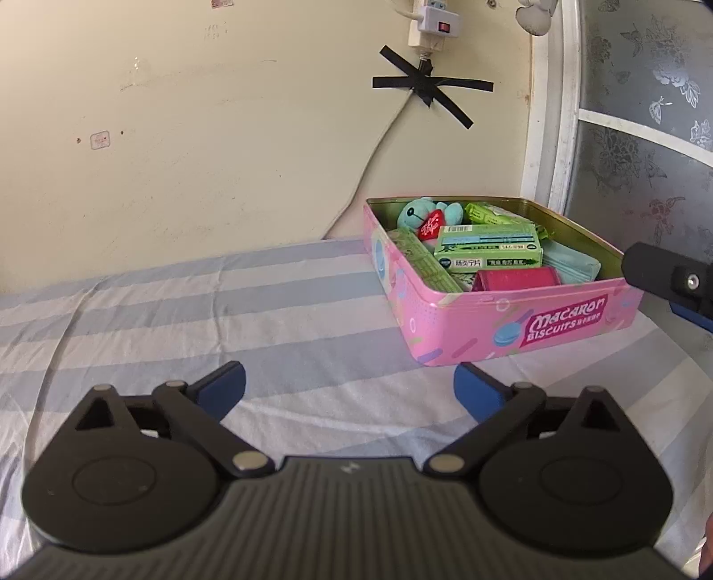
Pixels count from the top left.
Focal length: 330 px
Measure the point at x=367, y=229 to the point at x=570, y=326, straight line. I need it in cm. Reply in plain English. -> The point at x=570, y=326 lies at a distance from the point at x=367, y=229 of about 29.6 cm.
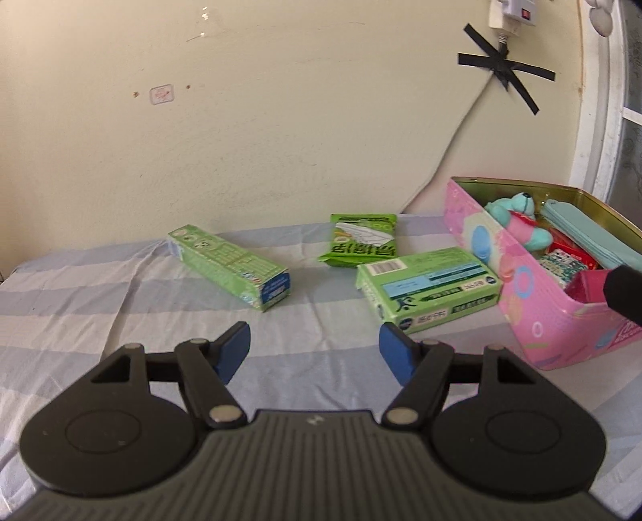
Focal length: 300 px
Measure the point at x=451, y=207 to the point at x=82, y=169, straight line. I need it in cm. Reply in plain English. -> The point at x=82, y=169 lies at a distance from the point at x=451, y=207 of about 55.7 cm.
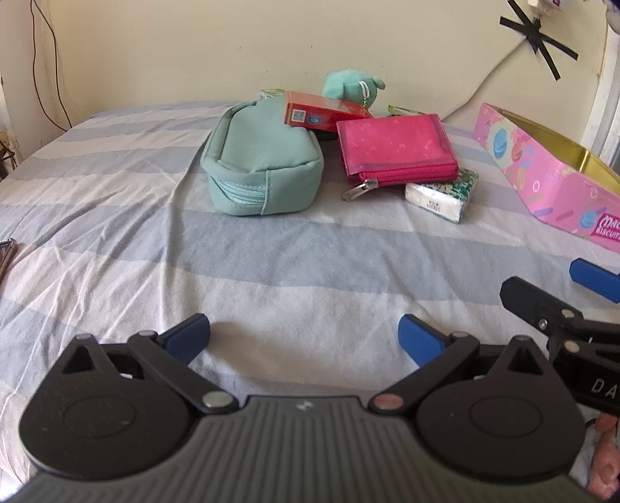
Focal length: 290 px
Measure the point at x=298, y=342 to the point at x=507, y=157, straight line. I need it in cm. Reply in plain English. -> The point at x=507, y=157 lies at a distance from the point at x=298, y=342 of about 37.1 cm.
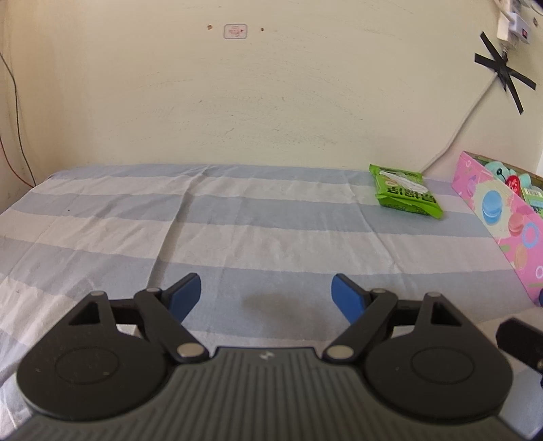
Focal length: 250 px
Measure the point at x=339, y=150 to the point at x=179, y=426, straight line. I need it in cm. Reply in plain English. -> The point at x=179, y=426 lies at a distance from the point at x=339, y=150 of about 40.9 cm.
